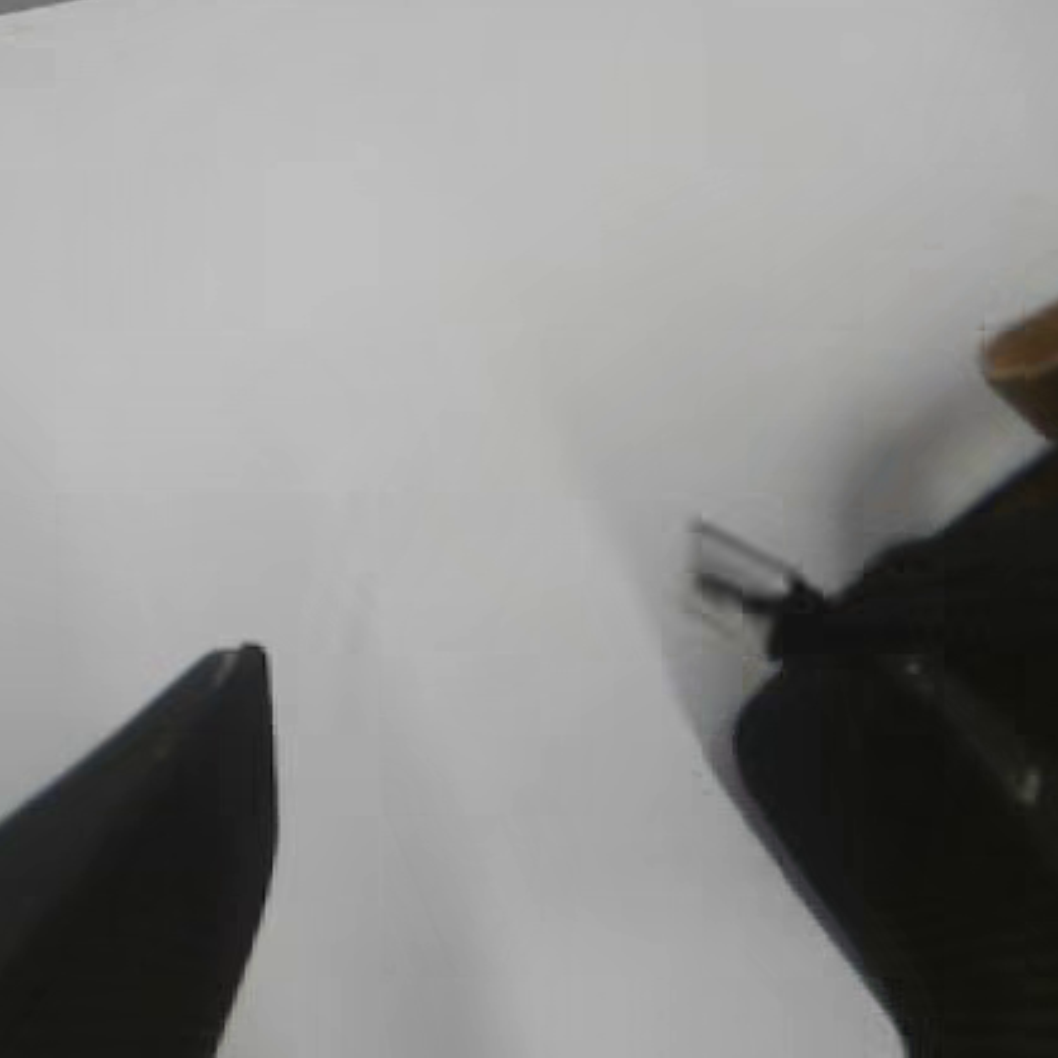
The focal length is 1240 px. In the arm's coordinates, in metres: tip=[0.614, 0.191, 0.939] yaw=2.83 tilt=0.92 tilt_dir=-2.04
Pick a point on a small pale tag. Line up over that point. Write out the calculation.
Small pale tag: pixel (736, 569)
Spot straight below the gripper: (393, 983)
Error right in the picture ≈ 0.084 m
Error up in the picture ≈ 0.103 m
Picture right, in the arm's axes = (cos(yaw), sin(yaw)) = (cos(2.83), sin(2.83)) = (-0.952, 0.307)
Picture up, in the arm's axes = (-sin(yaw), cos(yaw)) = (-0.307, -0.952)
Move = error right × picture right + error up × picture up = 0.084 × (-0.952, 0.307) + 0.103 × (-0.307, -0.952) = (-0.112, -0.072) m
Target = tip + move = (0.614, 0.191) + (-0.112, -0.072) = (0.502, 0.119) m
Length of the move = √((-0.112)² + (-0.072)²) = 0.133 m
Lined up already (within 0.02 m)? 0.133 ≥ 0.02, so no
